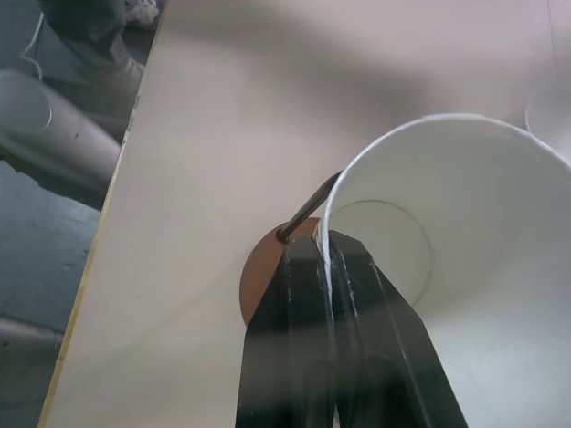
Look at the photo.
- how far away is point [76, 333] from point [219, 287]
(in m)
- Around 0.089 m.
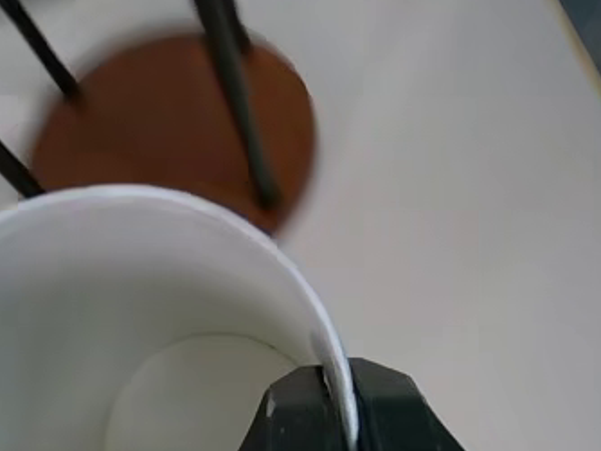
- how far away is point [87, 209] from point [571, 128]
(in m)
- Around 0.183 m.
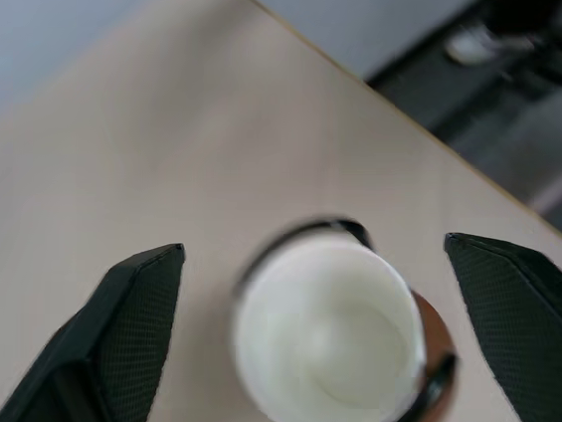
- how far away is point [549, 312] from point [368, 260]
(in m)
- Around 0.113 m.
